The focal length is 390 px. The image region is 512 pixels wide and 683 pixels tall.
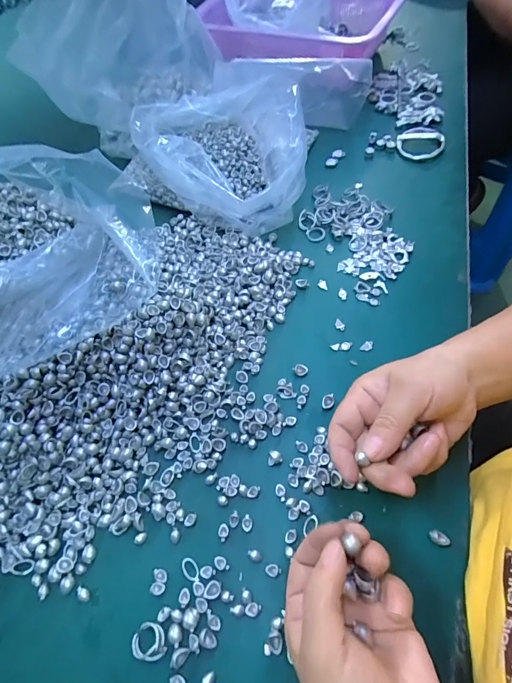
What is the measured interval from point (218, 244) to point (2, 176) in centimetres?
24.2

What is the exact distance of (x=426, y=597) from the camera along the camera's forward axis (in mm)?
266

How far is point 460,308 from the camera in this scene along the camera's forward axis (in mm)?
379

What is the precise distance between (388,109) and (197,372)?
0.462m

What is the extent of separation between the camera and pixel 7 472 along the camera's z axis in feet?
1.006

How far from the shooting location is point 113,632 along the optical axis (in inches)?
10.47

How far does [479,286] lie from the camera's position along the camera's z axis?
116.3 cm

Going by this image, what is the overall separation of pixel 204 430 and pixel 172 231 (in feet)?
0.822

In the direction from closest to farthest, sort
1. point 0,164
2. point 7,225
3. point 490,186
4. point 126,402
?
point 126,402
point 7,225
point 0,164
point 490,186

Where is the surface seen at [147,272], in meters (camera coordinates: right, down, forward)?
(-0.107, -0.068, 0.379)

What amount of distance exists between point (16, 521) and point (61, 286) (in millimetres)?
212

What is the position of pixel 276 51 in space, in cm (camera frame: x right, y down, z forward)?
(2.9, -41.2, 54.9)

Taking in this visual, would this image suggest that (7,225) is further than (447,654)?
Yes

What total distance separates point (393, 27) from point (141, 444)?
692 mm

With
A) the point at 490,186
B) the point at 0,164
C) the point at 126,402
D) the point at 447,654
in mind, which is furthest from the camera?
the point at 490,186

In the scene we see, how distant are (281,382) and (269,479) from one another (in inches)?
3.33

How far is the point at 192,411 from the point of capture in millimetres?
342

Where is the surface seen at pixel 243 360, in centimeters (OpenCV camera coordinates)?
(-1.2, 1.8, 37.0)

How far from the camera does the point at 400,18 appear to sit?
0.576 meters

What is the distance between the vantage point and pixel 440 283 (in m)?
0.395

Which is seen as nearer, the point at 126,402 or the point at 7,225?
the point at 126,402

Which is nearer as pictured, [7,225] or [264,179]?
[7,225]

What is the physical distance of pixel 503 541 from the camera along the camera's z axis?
211mm
